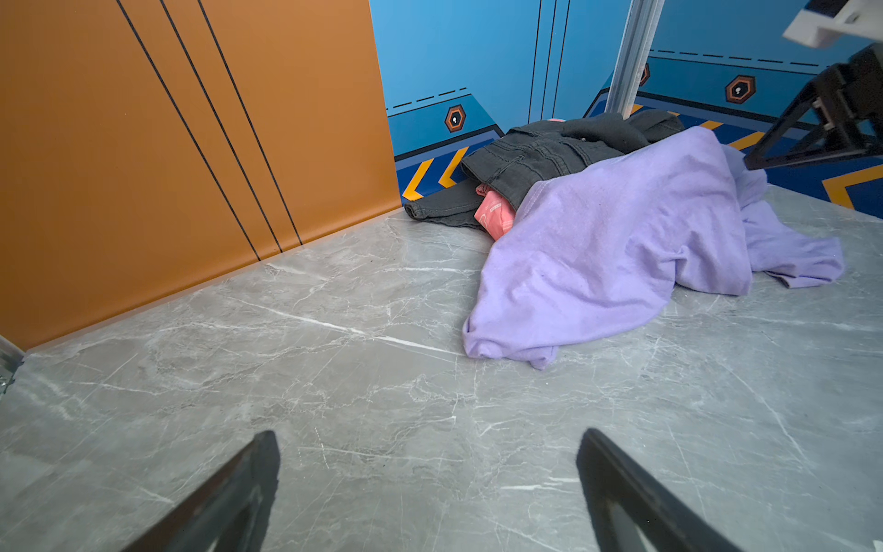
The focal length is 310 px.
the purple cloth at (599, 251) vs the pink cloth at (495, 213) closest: The purple cloth
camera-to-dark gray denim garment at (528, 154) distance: 472 mm
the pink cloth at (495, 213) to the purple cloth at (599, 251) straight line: 151 mm
